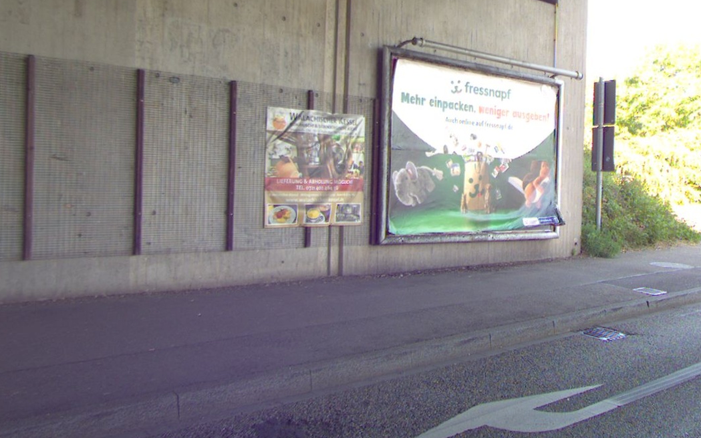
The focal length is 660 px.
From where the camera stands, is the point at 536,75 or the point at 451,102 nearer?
the point at 451,102

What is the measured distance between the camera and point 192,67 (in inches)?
317

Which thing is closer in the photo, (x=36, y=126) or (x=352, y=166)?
(x=36, y=126)

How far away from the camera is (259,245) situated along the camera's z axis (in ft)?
28.3

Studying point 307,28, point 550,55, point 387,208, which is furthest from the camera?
point 550,55

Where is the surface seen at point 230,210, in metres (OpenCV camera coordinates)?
(-1.42, -0.11, 8.35)

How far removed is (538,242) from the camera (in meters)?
11.3

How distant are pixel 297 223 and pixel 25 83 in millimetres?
3383

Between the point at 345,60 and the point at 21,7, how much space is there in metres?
3.81

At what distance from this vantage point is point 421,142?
973 cm

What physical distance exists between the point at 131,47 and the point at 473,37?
17.0 feet

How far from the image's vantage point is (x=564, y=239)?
1172 centimetres

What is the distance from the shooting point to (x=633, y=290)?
8.47 meters

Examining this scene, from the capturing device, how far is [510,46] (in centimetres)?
1078

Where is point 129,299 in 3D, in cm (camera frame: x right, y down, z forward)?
(-228, 81, 744)

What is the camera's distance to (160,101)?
788 cm

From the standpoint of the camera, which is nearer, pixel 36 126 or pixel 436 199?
pixel 36 126

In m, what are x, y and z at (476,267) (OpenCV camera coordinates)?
(1.96, 0.72, 10.11)

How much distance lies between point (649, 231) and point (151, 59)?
34.6 feet

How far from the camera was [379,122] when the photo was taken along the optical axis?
30.9 feet

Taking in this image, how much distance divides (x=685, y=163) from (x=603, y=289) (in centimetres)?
4271

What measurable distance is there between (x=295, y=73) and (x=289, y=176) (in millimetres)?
1291

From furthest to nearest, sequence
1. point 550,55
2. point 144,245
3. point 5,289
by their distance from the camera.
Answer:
point 550,55 > point 144,245 > point 5,289
